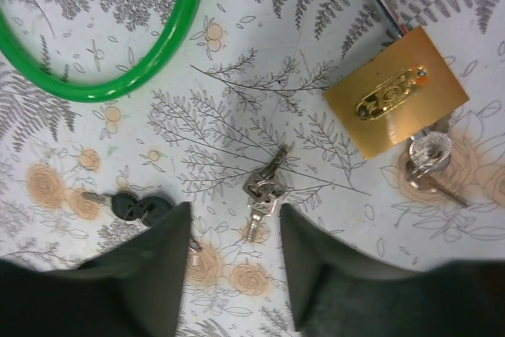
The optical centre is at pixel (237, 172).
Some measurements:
Q1. Tell me the coordinates of the silver key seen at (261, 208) in the camera's frame of reference, where the axes are x right, y down, z forward, in cm.
A1. (1.7, 2.5, 20.6)

Q2. Determine the 3D coordinates of the brass padlock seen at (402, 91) in the camera frame, defined as x right, y down, z forward, and express them in cm.
A2. (8.3, -4.0, 15.1)

